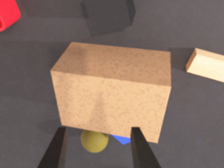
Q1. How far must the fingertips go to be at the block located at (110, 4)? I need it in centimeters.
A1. 17.0

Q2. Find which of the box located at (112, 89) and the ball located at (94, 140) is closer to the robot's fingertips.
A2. box

